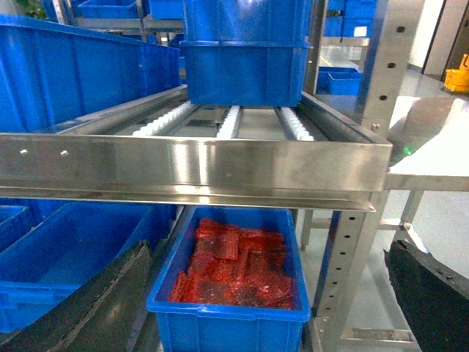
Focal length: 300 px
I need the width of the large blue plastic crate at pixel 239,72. The large blue plastic crate at pixel 239,72: about 16.6 centimetres.
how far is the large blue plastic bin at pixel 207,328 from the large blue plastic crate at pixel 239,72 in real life I get 65.2 centimetres.
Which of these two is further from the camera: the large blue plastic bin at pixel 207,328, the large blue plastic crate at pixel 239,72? I'd go with the large blue plastic crate.
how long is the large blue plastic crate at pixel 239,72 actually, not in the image I make the large blue plastic crate at pixel 239,72 about 32.2 centimetres.
